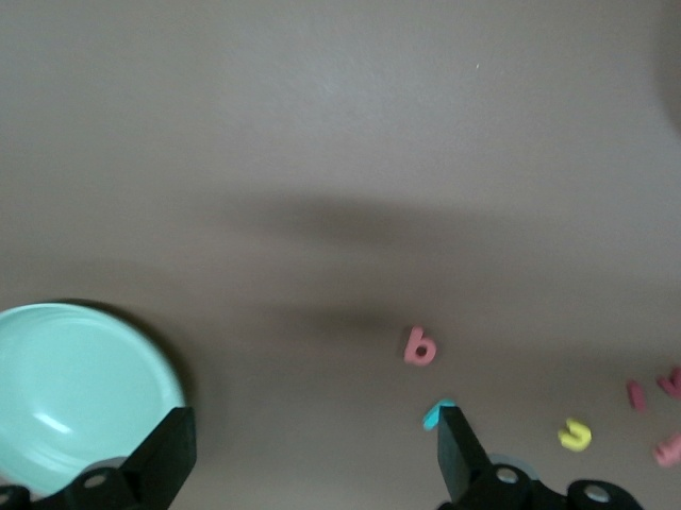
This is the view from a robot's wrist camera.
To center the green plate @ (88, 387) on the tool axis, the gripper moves 228 millimeters to the left and 76 millimeters down.
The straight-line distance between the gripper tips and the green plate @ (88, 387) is 319 millimeters.
